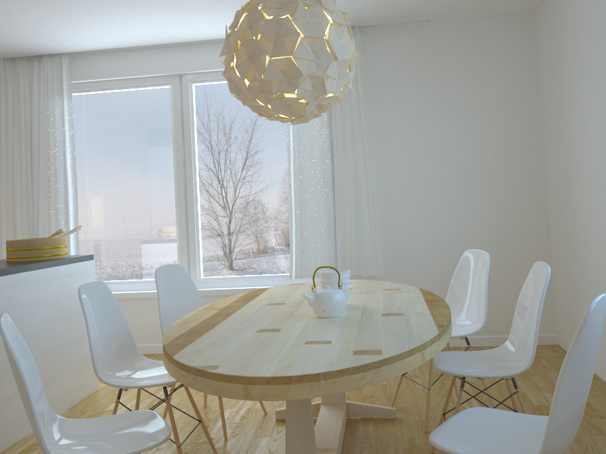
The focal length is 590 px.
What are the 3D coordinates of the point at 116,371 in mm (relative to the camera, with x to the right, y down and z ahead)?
(-858, 660, 2767)

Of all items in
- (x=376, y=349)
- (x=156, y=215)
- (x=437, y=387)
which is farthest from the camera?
(x=156, y=215)

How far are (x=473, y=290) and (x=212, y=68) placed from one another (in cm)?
302

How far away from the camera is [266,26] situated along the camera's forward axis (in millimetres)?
2425

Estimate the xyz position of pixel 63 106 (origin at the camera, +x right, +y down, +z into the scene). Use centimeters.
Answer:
(-214, -108, 524)

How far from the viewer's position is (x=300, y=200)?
500 centimetres

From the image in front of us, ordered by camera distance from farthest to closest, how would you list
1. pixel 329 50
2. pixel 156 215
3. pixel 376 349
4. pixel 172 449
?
1. pixel 156 215
2. pixel 172 449
3. pixel 329 50
4. pixel 376 349

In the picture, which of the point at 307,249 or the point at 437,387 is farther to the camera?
the point at 307,249

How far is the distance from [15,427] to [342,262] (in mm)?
2620

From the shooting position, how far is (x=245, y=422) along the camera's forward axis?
342cm

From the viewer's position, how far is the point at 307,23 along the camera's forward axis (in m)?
2.45

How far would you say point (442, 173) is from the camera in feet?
16.0

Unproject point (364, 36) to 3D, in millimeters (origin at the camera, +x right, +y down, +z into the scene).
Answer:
(526, -1621, 4929)

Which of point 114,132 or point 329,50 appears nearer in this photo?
point 329,50

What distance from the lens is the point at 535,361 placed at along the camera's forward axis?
4330 mm

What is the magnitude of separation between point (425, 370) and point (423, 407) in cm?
79

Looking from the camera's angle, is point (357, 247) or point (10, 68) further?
point (10, 68)

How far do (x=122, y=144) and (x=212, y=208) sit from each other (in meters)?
1.04

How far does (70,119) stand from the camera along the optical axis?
17.3 feet

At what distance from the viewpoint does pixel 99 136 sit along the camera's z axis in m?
5.38

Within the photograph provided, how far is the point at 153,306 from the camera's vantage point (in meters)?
5.25

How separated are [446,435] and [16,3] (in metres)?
3.87

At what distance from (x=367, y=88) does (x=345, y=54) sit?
2433mm
